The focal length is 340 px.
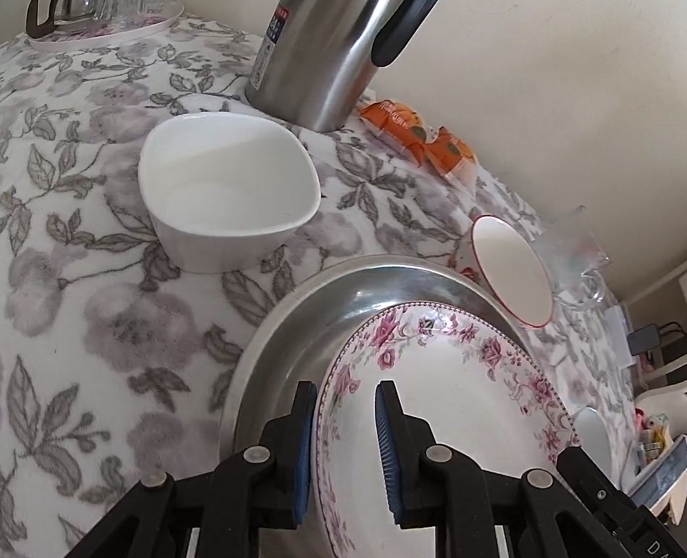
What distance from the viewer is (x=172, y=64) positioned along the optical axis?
0.31 meters

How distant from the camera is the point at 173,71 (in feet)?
1.00

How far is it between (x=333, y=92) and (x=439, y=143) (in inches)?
5.84

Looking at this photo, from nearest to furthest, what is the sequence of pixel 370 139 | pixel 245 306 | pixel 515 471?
1. pixel 515 471
2. pixel 245 306
3. pixel 370 139

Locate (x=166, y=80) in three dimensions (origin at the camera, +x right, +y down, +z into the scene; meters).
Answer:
(-0.197, -0.229, 0.291)

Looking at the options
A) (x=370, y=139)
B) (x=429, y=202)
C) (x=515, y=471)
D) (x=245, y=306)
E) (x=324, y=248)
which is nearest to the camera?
(x=515, y=471)

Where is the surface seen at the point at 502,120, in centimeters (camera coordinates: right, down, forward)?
(26.1, -26.7, 46.7)

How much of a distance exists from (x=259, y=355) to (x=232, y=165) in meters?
0.16

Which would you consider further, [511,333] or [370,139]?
[370,139]

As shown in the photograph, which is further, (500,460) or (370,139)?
(370,139)

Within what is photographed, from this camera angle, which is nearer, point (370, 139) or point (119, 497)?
point (119, 497)

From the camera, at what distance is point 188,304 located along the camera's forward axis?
0.20 m

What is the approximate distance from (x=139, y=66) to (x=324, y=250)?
33.1 centimetres

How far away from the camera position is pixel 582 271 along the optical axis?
1.057ft

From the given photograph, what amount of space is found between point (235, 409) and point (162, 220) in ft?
0.32

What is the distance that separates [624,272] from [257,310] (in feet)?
2.59

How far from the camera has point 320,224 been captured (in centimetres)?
27.7

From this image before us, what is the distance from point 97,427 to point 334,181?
0.27 meters

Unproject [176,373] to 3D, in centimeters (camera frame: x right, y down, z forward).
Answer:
(-9.7, 5.3, 17.2)

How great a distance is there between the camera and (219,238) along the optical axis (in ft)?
0.53

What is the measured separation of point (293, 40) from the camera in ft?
0.84

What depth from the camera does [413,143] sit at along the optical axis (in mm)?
371

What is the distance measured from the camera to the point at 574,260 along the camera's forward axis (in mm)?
325
